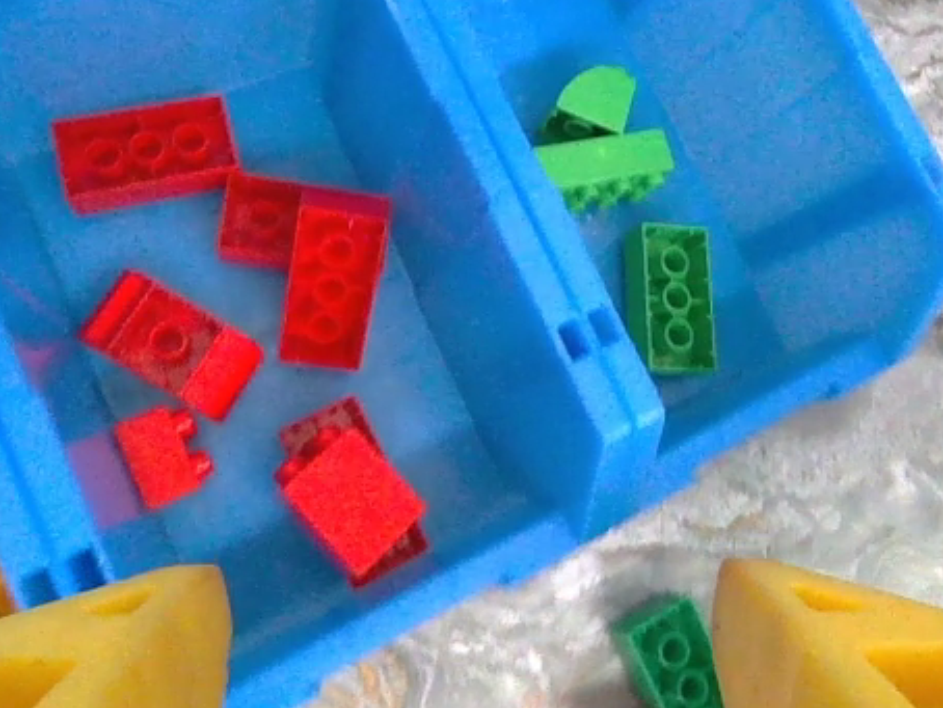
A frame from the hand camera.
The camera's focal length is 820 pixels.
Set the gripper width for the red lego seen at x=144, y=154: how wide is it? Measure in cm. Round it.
approximately 4 cm
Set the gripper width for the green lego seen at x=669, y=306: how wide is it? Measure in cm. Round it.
approximately 4 cm
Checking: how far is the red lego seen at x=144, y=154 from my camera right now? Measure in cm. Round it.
approximately 31 cm
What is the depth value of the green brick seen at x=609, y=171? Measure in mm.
approximately 343 mm
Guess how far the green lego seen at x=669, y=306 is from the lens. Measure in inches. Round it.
approximately 14 in
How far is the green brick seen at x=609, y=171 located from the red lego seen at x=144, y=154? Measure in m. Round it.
approximately 0.19 m
